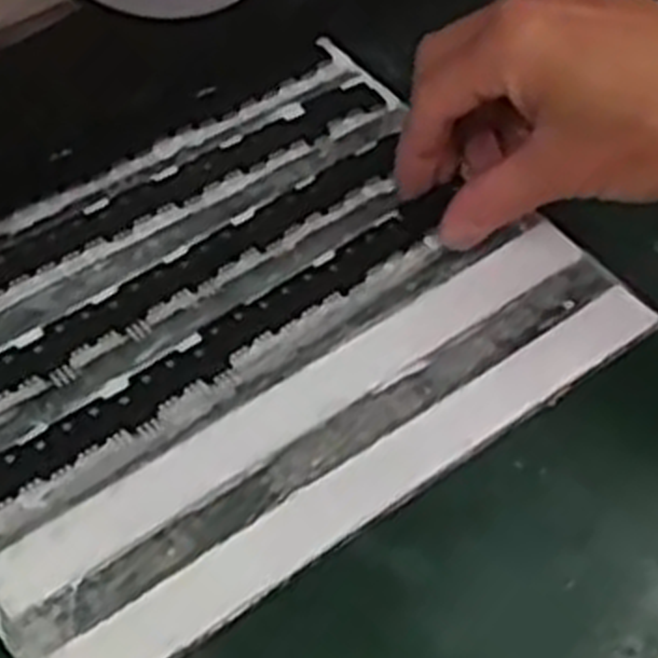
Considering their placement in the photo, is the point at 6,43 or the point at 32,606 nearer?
the point at 32,606

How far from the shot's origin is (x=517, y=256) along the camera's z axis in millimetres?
447

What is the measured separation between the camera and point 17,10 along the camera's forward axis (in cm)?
50.6

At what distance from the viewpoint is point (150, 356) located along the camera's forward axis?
39.9 centimetres

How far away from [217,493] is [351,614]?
0.186ft

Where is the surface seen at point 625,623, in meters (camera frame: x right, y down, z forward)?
(0.089, 0.089, 0.368)

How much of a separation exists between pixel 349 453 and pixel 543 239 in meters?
0.12

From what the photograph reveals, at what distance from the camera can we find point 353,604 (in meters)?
0.36

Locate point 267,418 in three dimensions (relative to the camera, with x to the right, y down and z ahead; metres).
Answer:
(-0.020, 0.029, 0.391)

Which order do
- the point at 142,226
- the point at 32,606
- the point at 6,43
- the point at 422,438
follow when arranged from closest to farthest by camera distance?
the point at 32,606 < the point at 422,438 < the point at 142,226 < the point at 6,43

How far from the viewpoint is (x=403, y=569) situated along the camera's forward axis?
0.37m

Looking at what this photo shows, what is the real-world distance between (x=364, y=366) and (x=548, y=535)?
82 mm

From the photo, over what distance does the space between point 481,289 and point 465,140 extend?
0.191 feet

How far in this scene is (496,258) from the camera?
44.6 cm

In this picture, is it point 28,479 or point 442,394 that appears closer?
point 28,479

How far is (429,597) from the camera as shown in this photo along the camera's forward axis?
36.5 cm

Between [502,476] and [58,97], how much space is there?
26.4 cm

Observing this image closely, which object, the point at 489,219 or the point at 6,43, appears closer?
the point at 489,219

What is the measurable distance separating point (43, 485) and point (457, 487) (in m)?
0.13

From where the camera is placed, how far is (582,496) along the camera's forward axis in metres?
0.39

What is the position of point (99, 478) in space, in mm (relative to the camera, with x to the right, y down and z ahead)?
(-71, 46, 372)

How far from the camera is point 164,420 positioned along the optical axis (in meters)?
0.38

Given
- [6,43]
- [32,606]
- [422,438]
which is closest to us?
[32,606]
